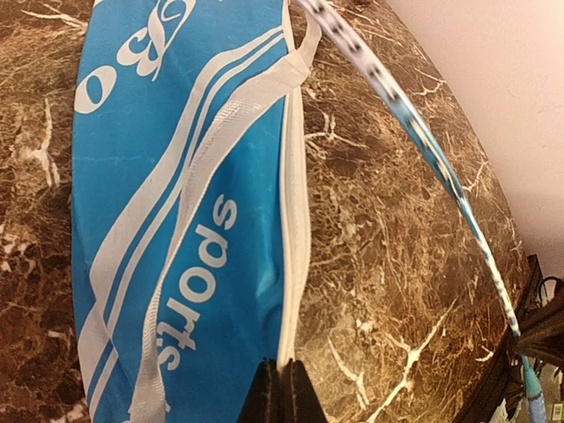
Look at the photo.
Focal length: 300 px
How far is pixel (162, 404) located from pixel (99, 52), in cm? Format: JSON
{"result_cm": 23.4}

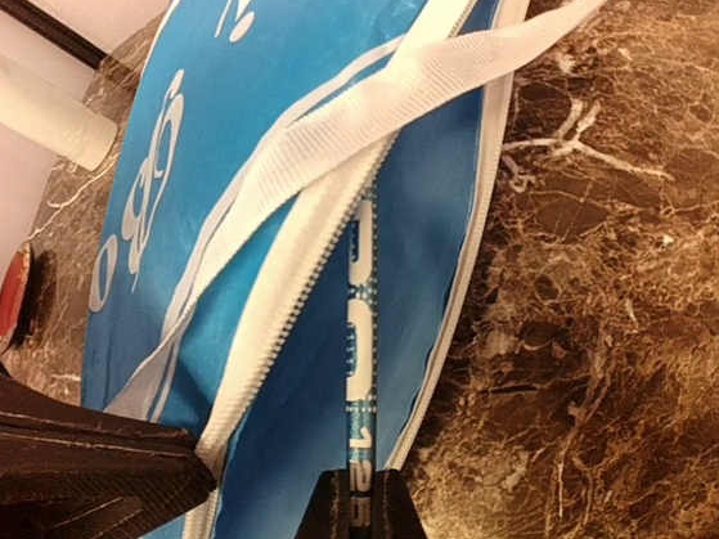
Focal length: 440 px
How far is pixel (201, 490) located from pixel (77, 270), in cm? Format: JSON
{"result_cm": 39.6}

